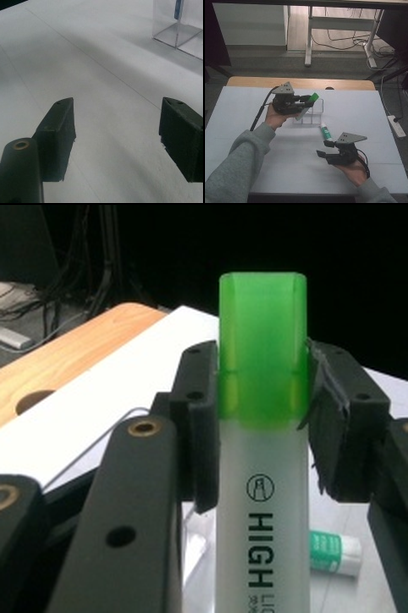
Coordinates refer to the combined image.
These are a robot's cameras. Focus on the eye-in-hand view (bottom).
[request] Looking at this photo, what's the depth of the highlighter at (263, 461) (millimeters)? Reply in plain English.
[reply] Seen from the camera, the highlighter at (263, 461) lies at a depth of 85 mm.
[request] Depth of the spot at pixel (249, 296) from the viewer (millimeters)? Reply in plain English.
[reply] Looking through the camera, the spot at pixel (249, 296) is about 90 mm away.
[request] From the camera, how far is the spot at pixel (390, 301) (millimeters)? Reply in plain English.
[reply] In camera coordinates, the spot at pixel (390, 301) has a depth of 937 mm.
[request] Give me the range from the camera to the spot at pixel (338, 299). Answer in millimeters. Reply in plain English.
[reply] The depth of the spot at pixel (338, 299) is 1002 mm.
